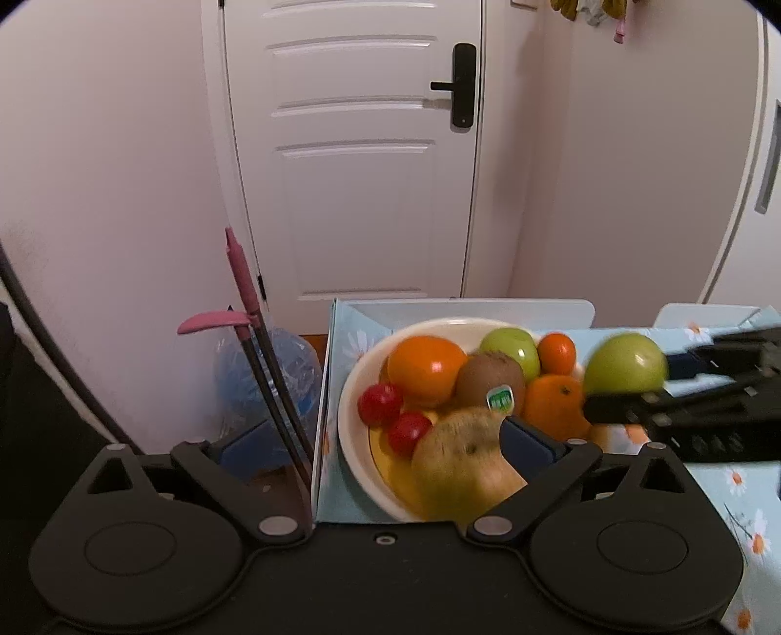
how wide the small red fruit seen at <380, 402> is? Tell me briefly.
Maybe 3.2 cm.
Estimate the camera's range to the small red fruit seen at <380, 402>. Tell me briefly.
About 24.5 cm.
